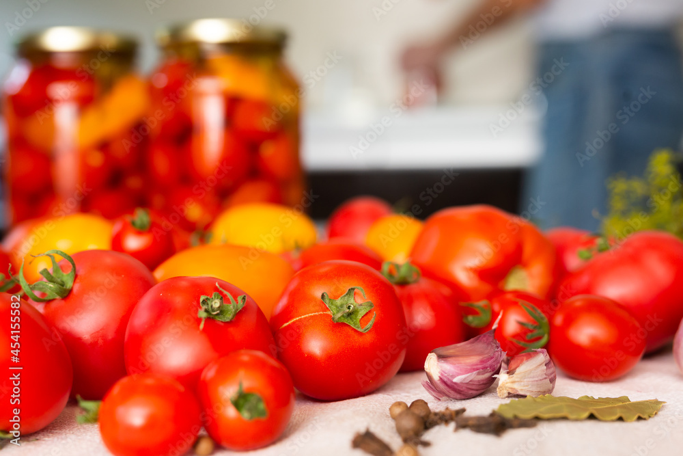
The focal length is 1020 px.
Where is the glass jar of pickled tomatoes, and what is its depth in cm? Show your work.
Position in the image: (222, 122)
Edge pixels: (202, 228), (229, 19)
Apparent size = sqrt((229 - 202)**2 + (228 - 19)**2) = 211 px
Physical size ~ 12.5 cm
Distance = focal length * physical size / apparent size = 1020 * 12.5 / 211 = 60.4 cm
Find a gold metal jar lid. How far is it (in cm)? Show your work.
Position in the image: (220, 33)
Edge pixels: (156, 33), (286, 33)
Apparent size = 286 - 156 = 130 px
Physical size ~ 7.7 cm
Distance = focal length * physical size / apparent size = 1020 * 7.7 / 130 = 60.4 cm
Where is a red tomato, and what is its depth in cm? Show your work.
Position in the image: (485, 251)
Edge pixels: (417, 238), (554, 266)
Apparent size = sqrt((554 - 417)**2 + (266 - 238)**2) = 140 px
Physical size ~ 6.7 cm
Distance = focal length * physical size / apparent size = 1020 * 6.7 / 140 = 48.8 cm
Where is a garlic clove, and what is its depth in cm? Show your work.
Position in the image: (463, 368)
Edge pixels: (424, 387), (501, 349)
Apparent size = sqrt((501 - 424)**2 + (387 - 349)**2) = 86 px
Physical size ~ 3.3 cm
Distance = focal length * physical size / apparent size = 1020 * 3.3 / 86 = 39.1 cm
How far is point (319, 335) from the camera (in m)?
0.394
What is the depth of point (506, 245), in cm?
48.0
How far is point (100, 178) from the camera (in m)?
0.604
